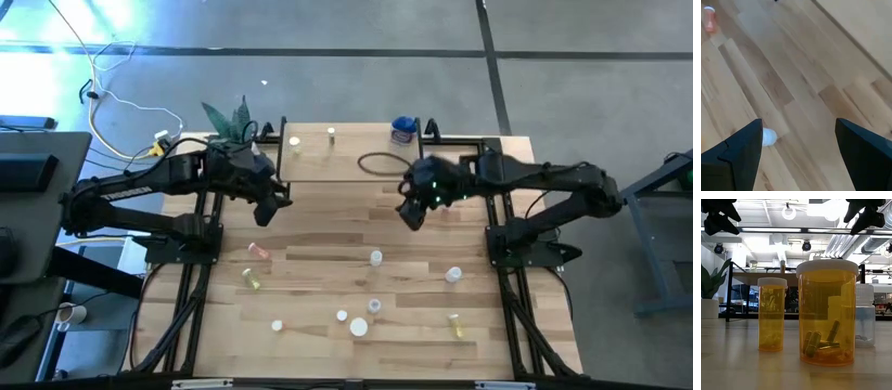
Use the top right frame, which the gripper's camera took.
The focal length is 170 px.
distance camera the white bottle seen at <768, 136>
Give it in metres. Depth: 0.327 m.
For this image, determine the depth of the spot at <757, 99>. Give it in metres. It's about 0.372 m away.
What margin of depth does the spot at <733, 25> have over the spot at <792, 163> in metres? The spot at <733, 25> is 0.099 m farther back.
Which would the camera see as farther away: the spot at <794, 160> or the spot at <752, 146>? The spot at <794, 160> is farther.
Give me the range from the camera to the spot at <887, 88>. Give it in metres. 0.337 m, roughly.
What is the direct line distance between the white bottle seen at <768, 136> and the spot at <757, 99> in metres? Estimated: 0.089 m.
